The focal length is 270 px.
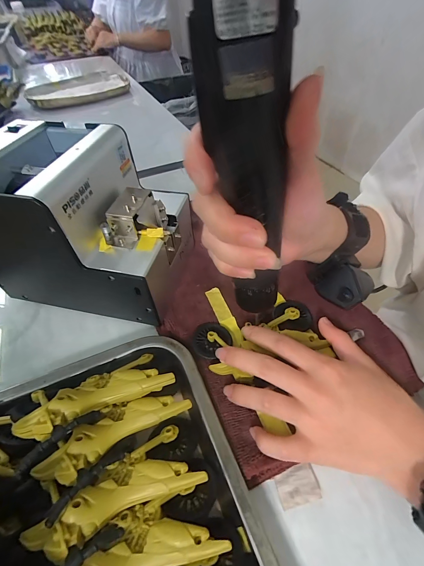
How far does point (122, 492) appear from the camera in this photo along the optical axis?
16.7cm

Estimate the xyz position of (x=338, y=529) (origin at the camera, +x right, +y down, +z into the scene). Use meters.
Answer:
(0.086, 0.167, 0.183)

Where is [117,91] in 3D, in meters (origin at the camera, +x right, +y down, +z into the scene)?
(-0.271, -0.550, 0.777)

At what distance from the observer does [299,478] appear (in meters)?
0.197

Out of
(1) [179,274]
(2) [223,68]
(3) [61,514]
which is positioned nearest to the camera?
(2) [223,68]

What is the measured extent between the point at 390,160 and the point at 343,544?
32.2 centimetres

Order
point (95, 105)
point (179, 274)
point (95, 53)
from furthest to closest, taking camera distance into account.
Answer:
point (95, 53) → point (95, 105) → point (179, 274)

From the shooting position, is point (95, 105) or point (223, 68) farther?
point (95, 105)

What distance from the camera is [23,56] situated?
1.037 meters

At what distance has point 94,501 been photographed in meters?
0.162

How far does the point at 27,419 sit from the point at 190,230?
23.4 cm

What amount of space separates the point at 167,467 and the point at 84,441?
0.059 metres

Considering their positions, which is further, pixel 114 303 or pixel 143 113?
pixel 143 113

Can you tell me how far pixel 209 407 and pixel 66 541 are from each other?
4.39 inches

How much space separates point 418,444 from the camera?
0.556ft

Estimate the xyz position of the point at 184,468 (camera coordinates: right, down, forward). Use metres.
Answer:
(-0.018, 0.119, 0.173)

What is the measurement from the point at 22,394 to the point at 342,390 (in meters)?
0.253

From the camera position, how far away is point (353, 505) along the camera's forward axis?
0.190 m

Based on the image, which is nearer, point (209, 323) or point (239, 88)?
point (239, 88)

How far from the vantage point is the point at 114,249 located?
9.55 inches

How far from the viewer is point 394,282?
0.944 feet

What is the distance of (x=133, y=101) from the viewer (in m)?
0.818
